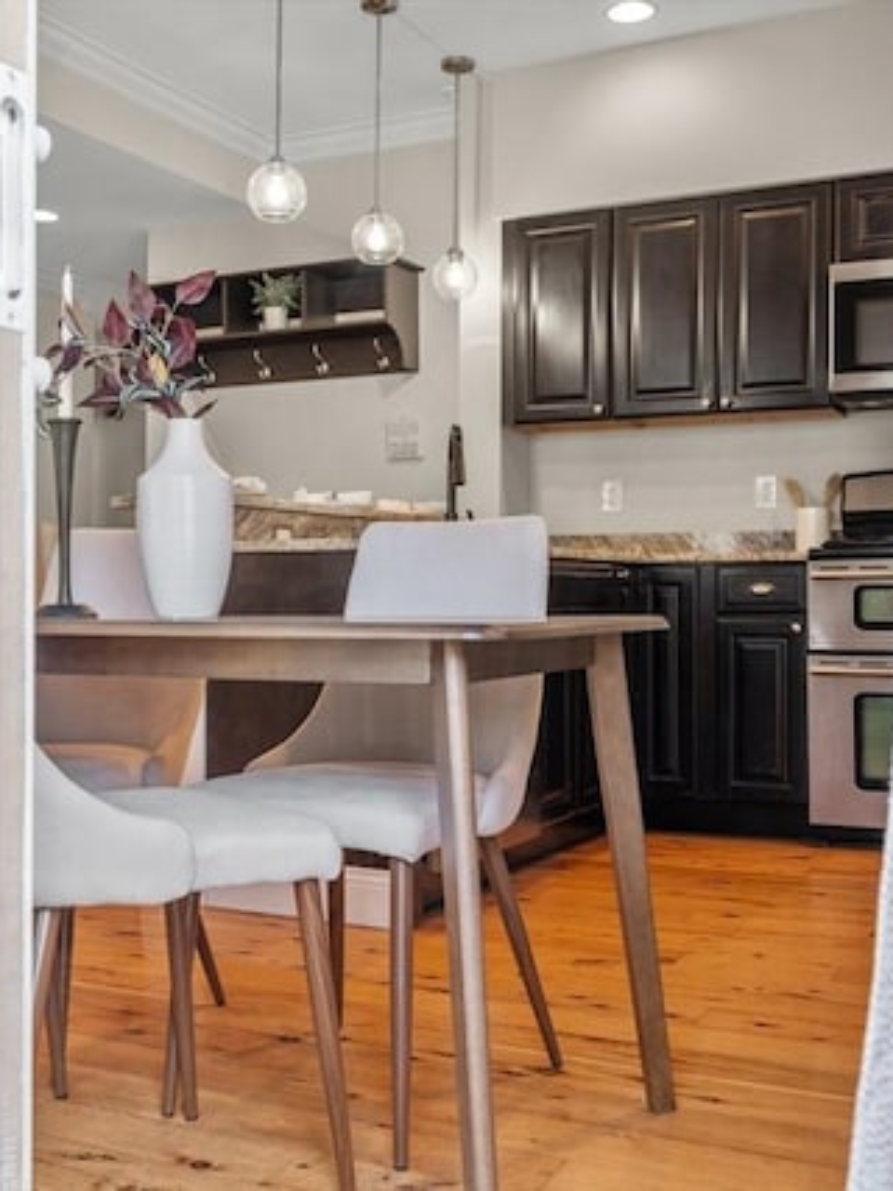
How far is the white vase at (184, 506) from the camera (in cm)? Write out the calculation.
Edge pixels: (184, 416), (184, 621)
Actual size ≈ 32.3 cm
Size in the image = 621 - 416 = 205 px
Focal length ≈ 1380 px
Depth = focal length · actual size / size in the image = 1380 · 32.3 / 205 = 217.4 cm
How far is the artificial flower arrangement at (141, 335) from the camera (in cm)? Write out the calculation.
Edge pixels: (50, 372), (212, 374)
Actual size ≈ 25.6 cm
Size in the image = √((212 - 50)² + (374 - 372)²) = 162 px
Depth = focal length · actual size / size in the image = 1380 · 25.6 / 162 = 218.1 cm
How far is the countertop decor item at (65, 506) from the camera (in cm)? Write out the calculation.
Edge pixels: (67, 415), (66, 617)
Actual size ≈ 32.2 cm
Size in the image = √((67 - 66)² + (617 - 415)²) = 202 px
Depth = focal length · actual size / size in the image = 1380 · 32.2 / 202 = 220.0 cm
